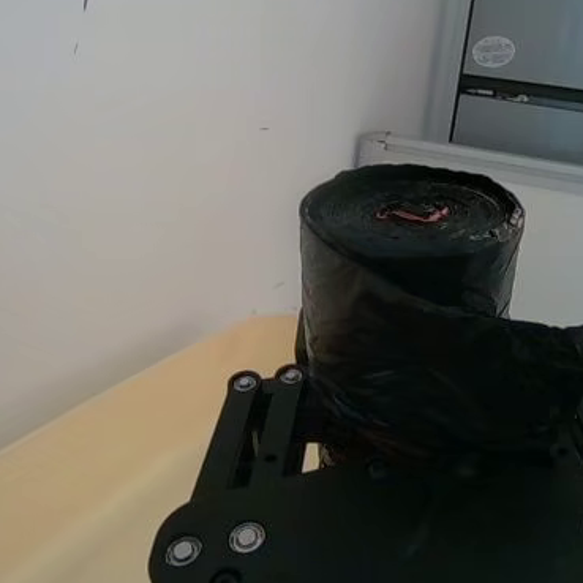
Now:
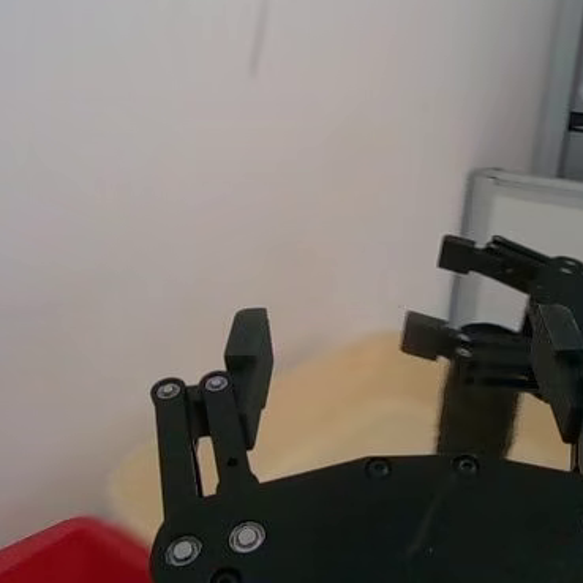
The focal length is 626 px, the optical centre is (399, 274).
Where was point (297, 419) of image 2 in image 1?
[160, 422]
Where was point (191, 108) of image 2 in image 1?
[0, 47]
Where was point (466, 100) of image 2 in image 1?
[351, 55]
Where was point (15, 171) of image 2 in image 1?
out of view
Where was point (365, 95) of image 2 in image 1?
[234, 43]
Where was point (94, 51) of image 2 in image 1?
out of view
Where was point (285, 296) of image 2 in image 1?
[142, 278]
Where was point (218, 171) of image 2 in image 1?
[44, 129]
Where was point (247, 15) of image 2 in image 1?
out of view
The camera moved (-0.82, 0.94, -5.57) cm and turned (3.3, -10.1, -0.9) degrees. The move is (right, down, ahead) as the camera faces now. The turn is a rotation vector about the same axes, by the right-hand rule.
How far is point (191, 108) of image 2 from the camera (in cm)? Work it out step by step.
Same point in image 1: (0, 47)
Lens distortion: too large to triangulate
Depth ≈ 42.3 cm
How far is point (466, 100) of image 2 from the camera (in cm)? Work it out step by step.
Same point in image 1: (351, 55)
Lens distortion: small
Corrected for the turn = (351, 55) rotated by (-3.3, 10.1, 0.9) degrees = (465, 94)
Shift in y = 94 − 100 = -6 px, too small to triangulate
Depth ≈ 77.2 cm
